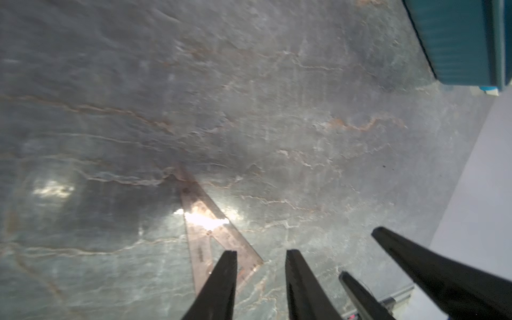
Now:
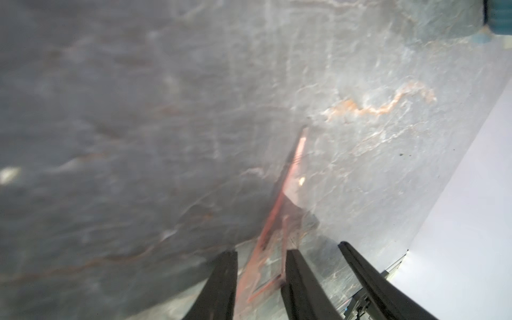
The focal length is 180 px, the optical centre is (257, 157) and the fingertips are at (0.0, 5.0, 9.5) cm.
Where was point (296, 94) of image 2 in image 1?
[307, 111]
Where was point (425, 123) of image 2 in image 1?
[401, 144]
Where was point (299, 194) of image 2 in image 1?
[308, 176]
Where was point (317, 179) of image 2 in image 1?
[319, 168]
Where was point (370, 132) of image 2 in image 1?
[355, 142]
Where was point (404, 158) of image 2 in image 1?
[387, 170]
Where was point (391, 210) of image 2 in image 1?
[384, 219]
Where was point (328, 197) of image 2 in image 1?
[327, 186]
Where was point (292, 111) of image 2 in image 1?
[304, 121]
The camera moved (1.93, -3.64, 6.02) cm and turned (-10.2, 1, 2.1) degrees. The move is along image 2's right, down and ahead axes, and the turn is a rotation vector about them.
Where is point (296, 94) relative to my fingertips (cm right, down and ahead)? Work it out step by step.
In image 1: (307, 111)
Lens distortion: small, but non-square pixels can throw off triangulation
Estimated depth ≈ 8.0 cm
Right of the camera = (x - centre x) * depth / focal length = (296 - 257) * 8.0 / 180 = 1.7 cm
Down from the camera = (y - centre y) * depth / focal length = (94 - 157) * 8.0 / 180 = -2.8 cm
Offset = (right, down, depth) - fingertips = (1.7, -2.8, 8.0) - (0.0, 5.0, 9.5) = (1.7, -7.8, -1.5) cm
Is that point where the fingertips would close? no
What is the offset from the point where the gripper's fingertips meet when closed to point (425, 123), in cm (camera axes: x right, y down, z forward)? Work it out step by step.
In image 1: (401, 144)
Lens distortion: small
Corrected for the turn = (401, 144) rotated by (10.2, -1, -2.1) degrees = (399, 106)
Disparity in x = 399 - 425 = -26 px
Pixels from centre = 399 - 257 = 142 px
Depth = (focal length * move right - pixels from centre * move ahead) / disparity = (180 * 1.93 - 142 * 6.02) / (-26) = (347.4 - 854.84) / (-26) = -507.44 / (-26) = 19.5 cm
Right of the camera ≈ 18.3 cm
Down from the camera ≈ -3.5 cm
Offset = (right, down, depth) - fingertips = (18.3, -3.5, 19.5) - (0.0, 5.0, 9.5) = (18.3, -8.5, 10.0) cm
Is that point where the fingertips would close? no
